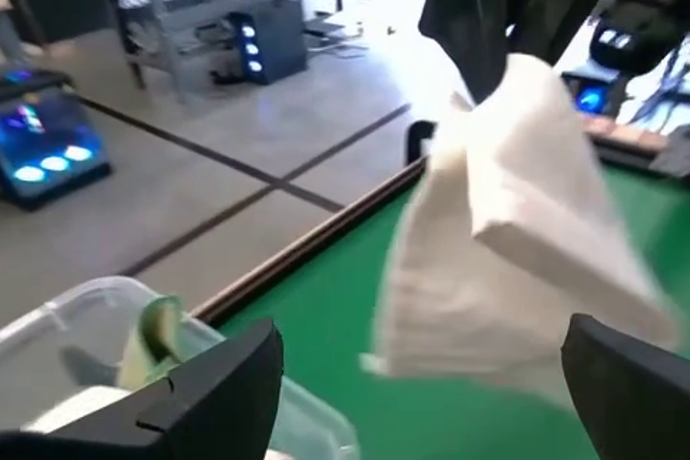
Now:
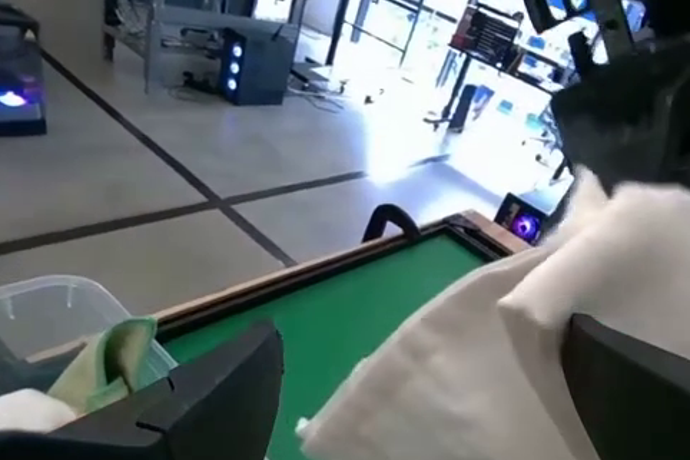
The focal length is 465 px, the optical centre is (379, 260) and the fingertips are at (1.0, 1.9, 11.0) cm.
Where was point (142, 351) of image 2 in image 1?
[175, 328]
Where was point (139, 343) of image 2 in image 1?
[169, 320]
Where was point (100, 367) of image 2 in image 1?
[146, 351]
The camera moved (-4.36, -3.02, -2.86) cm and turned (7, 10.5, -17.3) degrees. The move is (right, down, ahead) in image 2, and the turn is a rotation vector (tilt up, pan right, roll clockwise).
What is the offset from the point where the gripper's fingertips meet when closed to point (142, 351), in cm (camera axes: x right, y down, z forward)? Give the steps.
Match in image 1: (175, 328)
Lens distortion: small
Without the rotation = (175, 328) rotated by (-7, -10.5, 17.3) degrees = (37, 311)
Parallax in x = 37 - 142 = -105 px
Pixels from centre = 37 - 379 = -342 px
Depth = (focal length * move right - pixels from centre * move ahead) / parallax = (465 * (-4.36) - (-342) * (-2.86)) / (-105) = (-2027.4 - 978.12) / (-105) = -3005.52 / (-105) = 28.6 cm
Right of the camera: about -14.7 cm
Down from the camera: about 5.7 cm
From the fingertips = (right, down, depth) - fingertips = (-14.7, 5.7, 28.6) - (1.0, 1.9, 11.0) = (-15.7, 3.8, 17.6) cm
Would the fingertips close on that exact spot? no
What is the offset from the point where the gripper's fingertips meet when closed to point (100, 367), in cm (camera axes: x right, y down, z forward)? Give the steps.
Match in image 1: (146, 351)
Lens distortion: small
Without the rotation = (146, 351) rotated by (-7, -10.5, 17.3) degrees = (-9, 327)
Parallax in x = -9 - 100 = -109 px
Pixels from centre = -9 - 379 = -388 px
Depth = (focal length * move right - pixels from centre * move ahead) / parallax = (465 * (-4.36) - (-388) * (-2.86)) / (-109) = (-2027.4 - 1109.68) / (-109) = -3137.08 / (-109) = 28.8 cm
Right of the camera: about -17.5 cm
Down from the camera: about 6.7 cm
From the fingertips = (right, down, depth) - fingertips = (-17.5, 6.7, 28.8) - (1.0, 1.9, 11.0) = (-18.5, 4.8, 17.8) cm
Would the fingertips close on that exact spot? no
